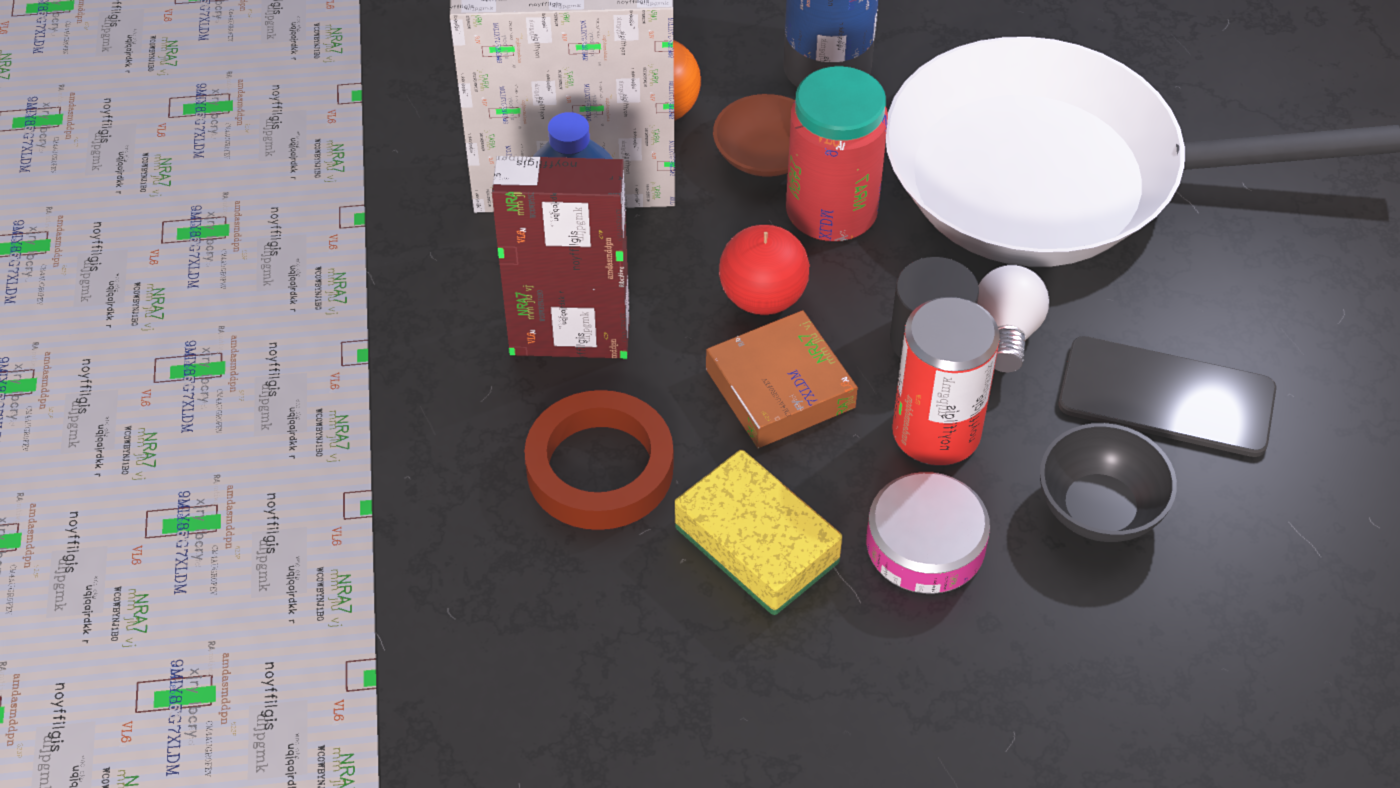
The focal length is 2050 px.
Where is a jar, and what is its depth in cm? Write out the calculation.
Position in the image: (836, 153)
Opposite edges: (830, 240), (842, 67)
Apparent span = √((842 - 830)² + (240 - 67)²) = 173 px
True span ≈ 14.0 cm
Depth = focal length × true span / apparent span = 2050 × 14.0 / 173 = 165.9 cm
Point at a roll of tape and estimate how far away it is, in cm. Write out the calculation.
Position in the image: (599, 503)
Opposite edges: (525, 460), (672, 460)
Apparent span = 672 - 525 = 147 px
True span ≈ 10.6 cm
Depth = focal length × true span / apparent span = 2050 × 10.6 / 147 = 147.8 cm
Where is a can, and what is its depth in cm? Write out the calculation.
Position in the image: (944, 380)
Opposite edges: (899, 375), (990, 387)
Apparent span = √((990 - 899)² + (387 - 375)²) = 92 px
True span ≈ 6.4 cm
Depth = focal length × true span / apparent span = 2050 × 6.4 / 92 = 142.6 cm
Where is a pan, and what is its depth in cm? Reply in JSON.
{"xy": [1060, 149], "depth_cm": 170.3}
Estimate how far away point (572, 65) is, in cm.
153.9
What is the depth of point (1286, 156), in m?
1.635
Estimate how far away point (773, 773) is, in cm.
136.1
